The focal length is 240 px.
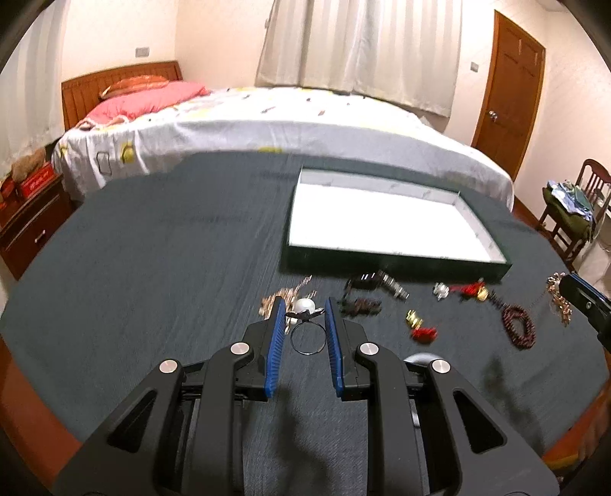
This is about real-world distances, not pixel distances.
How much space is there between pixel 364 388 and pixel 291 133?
64.4 cm

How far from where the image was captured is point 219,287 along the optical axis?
23.4cm

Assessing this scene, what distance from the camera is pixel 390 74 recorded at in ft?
4.64

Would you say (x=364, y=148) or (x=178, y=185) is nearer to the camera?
(x=178, y=185)

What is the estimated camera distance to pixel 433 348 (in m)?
0.20

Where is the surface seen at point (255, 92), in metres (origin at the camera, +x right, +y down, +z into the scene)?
(-0.330, -1.005, 1.278)

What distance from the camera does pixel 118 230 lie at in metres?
0.28

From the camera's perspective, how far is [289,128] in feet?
1.94

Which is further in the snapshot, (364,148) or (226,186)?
(364,148)

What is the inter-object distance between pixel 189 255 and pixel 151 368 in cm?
14.6

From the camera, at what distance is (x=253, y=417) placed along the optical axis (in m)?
0.14

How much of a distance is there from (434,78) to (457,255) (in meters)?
1.96

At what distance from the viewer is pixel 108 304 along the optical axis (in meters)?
0.19

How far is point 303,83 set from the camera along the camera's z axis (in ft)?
5.13

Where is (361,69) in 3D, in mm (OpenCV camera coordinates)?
(448, -1423, 1462)

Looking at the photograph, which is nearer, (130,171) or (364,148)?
(364,148)

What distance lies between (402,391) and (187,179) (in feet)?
1.55

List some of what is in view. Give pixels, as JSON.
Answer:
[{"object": "pearl ring", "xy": [303, 306]}]
